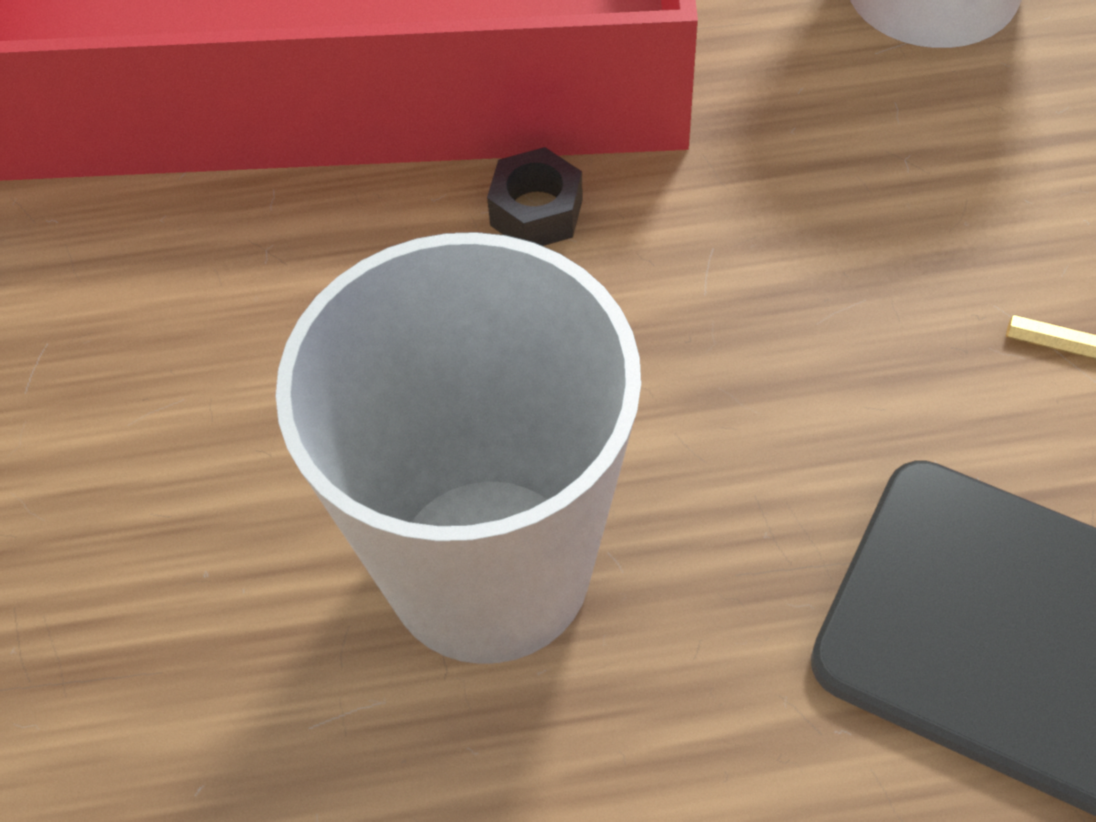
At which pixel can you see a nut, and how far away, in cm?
[532, 179], 44.6 cm

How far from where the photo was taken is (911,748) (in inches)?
14.03

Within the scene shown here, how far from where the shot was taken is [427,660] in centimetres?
37.3

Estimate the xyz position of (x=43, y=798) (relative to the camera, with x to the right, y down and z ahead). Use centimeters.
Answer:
(-12.2, 9.4, 35.8)

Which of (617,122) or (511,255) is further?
(617,122)

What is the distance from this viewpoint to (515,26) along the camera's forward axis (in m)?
0.414

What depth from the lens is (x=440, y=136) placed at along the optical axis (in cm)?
45.0

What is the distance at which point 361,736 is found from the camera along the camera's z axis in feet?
1.191

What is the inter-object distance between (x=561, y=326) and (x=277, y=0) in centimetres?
22.1

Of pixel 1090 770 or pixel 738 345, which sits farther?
pixel 738 345

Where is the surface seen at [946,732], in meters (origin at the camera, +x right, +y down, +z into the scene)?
(0.095, 0.076, 0.350)

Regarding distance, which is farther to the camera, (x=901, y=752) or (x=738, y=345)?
(x=738, y=345)

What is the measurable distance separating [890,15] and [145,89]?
9.19 inches

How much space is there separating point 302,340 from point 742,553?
136mm

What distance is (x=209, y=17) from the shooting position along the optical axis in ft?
1.614

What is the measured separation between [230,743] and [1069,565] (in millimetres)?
214

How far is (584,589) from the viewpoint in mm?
367

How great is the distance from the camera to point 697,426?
406 millimetres
